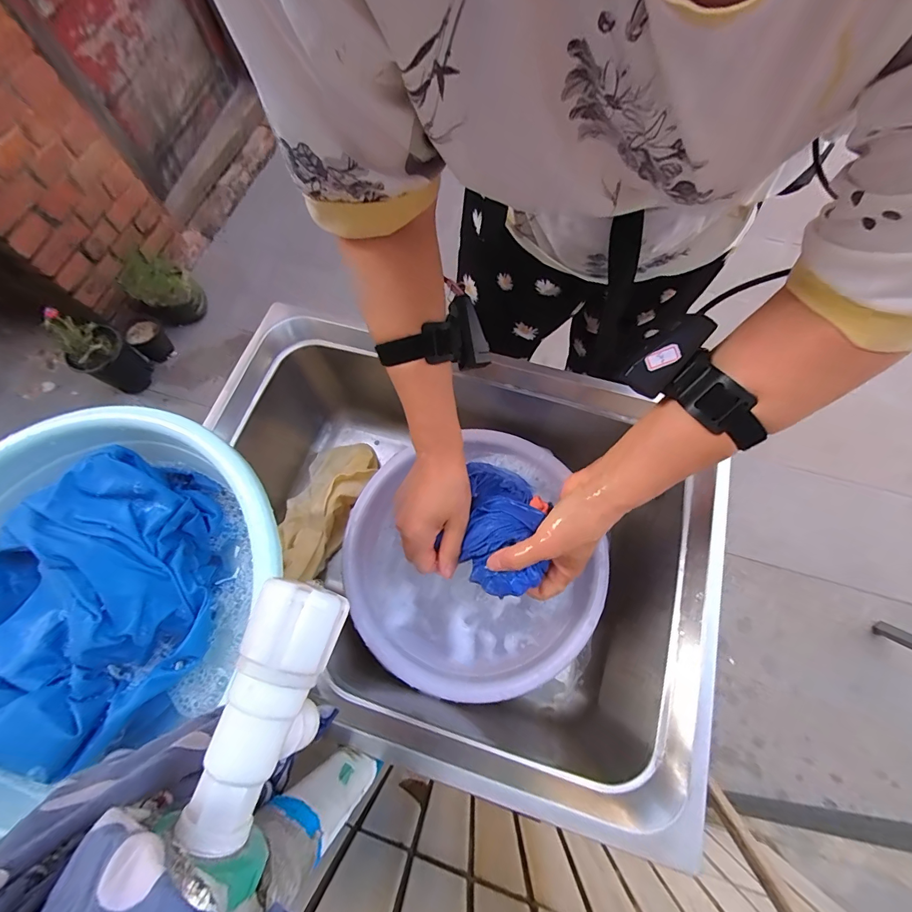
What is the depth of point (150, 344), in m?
1.30
